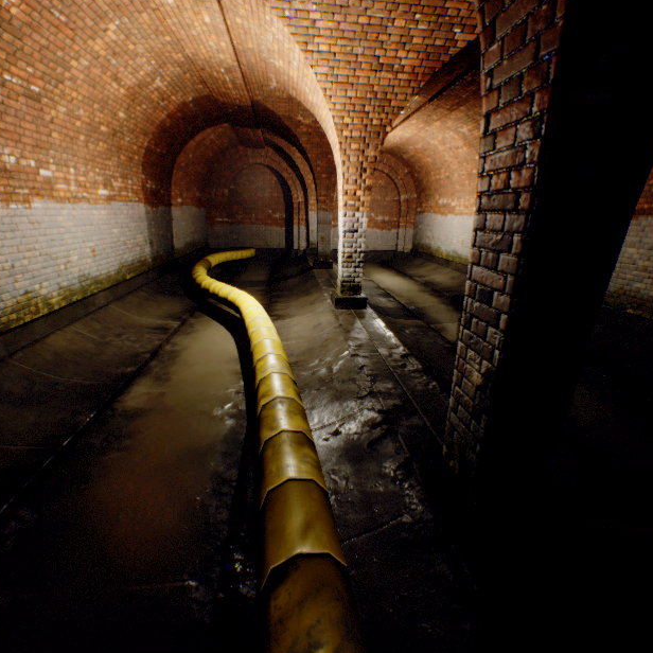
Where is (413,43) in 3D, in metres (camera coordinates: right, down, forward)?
(1.19, -3.85, 4.61)

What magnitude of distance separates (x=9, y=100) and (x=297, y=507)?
572 cm

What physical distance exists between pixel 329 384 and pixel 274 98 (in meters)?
7.51

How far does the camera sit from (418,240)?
15.6m

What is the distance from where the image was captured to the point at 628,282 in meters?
6.09

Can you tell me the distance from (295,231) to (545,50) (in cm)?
1494

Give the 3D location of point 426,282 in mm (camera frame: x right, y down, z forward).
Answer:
(3367, -1485, 11429)

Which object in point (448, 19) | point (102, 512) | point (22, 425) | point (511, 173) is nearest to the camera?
point (511, 173)

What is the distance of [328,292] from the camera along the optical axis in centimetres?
802

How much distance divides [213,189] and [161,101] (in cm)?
757

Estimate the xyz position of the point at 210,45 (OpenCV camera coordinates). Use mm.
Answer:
(-1846, -4478, 5347)

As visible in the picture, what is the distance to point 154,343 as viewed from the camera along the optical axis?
5.55 metres

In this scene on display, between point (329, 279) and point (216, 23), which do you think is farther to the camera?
point (329, 279)

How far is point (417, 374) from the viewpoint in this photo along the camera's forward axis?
13.1ft

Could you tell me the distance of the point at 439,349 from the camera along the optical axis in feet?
18.6

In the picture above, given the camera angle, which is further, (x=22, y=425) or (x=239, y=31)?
(x=239, y=31)

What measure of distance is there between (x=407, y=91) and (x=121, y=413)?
19.6 feet

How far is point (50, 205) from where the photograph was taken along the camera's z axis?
5050 millimetres

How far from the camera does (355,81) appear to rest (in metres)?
5.00

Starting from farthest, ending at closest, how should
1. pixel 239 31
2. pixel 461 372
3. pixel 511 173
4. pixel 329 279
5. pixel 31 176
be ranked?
1. pixel 329 279
2. pixel 239 31
3. pixel 31 176
4. pixel 461 372
5. pixel 511 173

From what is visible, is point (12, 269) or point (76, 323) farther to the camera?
point (76, 323)

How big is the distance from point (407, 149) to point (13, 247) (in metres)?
12.8

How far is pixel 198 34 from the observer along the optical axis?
16.5ft
